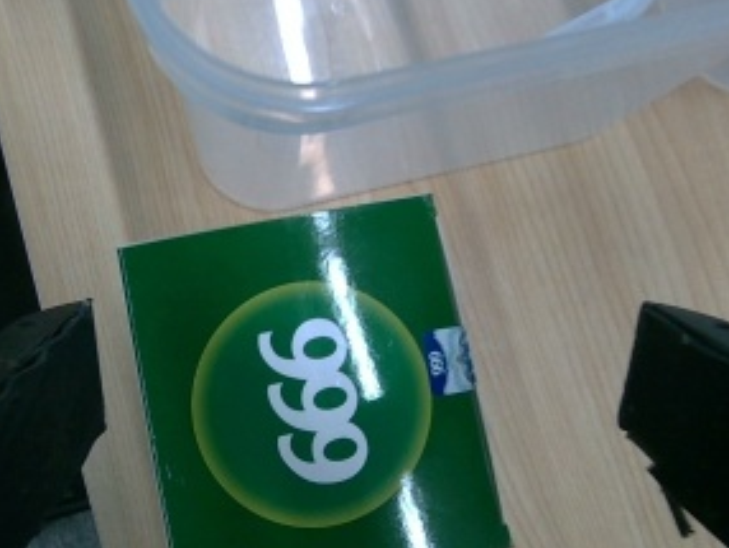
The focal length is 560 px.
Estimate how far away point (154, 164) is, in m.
0.21
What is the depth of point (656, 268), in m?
0.23
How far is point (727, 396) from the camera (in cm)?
6.9
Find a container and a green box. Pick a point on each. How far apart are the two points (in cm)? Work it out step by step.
Container: pixel (365, 85), depth ~ 11.4 cm
Green box: pixel (324, 457), depth ~ 12.3 cm
Offset across the image ~ 8.0 cm
Depth offset = 12.3 - 11.4 = 0.9 cm
Distance = sqrt(offset across the image**2 + depth offset**2) = sqrt(8.0**2 + 0.9**2) = 8.1 cm
